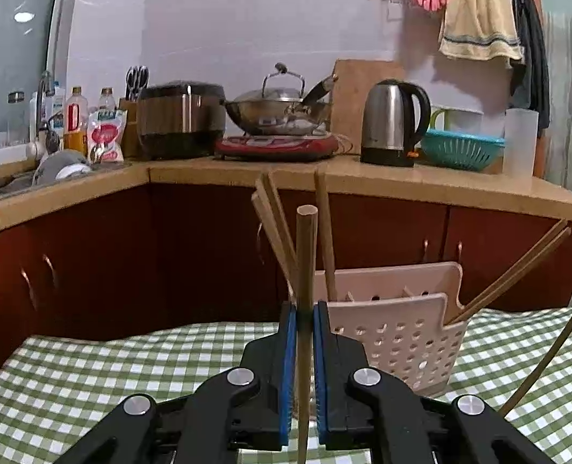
Which one is closer up, the spot at pixel <414, 327> or the spot at pixel <310, 34>? Answer in a sentence.
Answer: Depth-wise, of the spot at pixel <414, 327> and the spot at pixel <310, 34>, the nearer is the spot at pixel <414, 327>.
Compute the norm of the vector from the spot at pixel <359, 129> to the spot at pixel <213, 82>. Answer in a sentence.
Answer: The spot at pixel <359, 129> and the spot at pixel <213, 82> sit about 64.6 cm from each other.
Does the spot at pixel <163, 119> lie farther from the camera than the spot at pixel <359, 129>? (yes/no)
Answer: No
How far does the spot at pixel <163, 119> sit from the spot at pixel <310, 34>? Answer in a sentence.
Answer: The estimated distance from the spot at pixel <163, 119> to the spot at pixel <310, 34> is 64.9 cm.
depth from camera for the spot at pixel <213, 82>
Answer in a sentence.
Answer: In this image, the depth of the spot at pixel <213, 82> is roughly 125.9 cm.
Please tell me the depth of the spot at pixel <395, 12> as seen from the camera. Answer in a sentence.
Answer: In this image, the depth of the spot at pixel <395, 12> is roughly 96.7 cm.
In this picture, how far from the camera is the spot at pixel <89, 77>? Answer in a sentence.
Answer: The spot at pixel <89, 77> has a depth from the camera of 108.9 cm.
